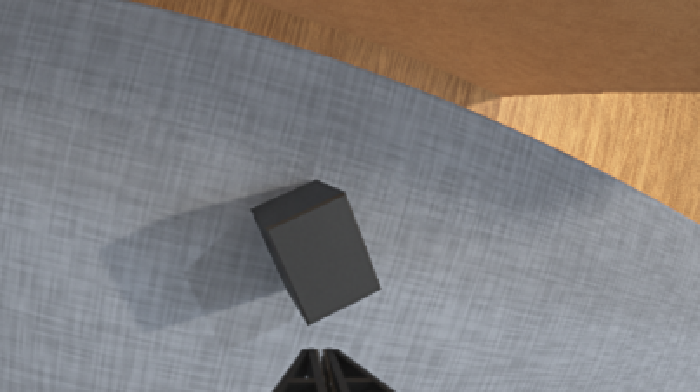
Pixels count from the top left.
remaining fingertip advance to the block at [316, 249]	7.4 cm
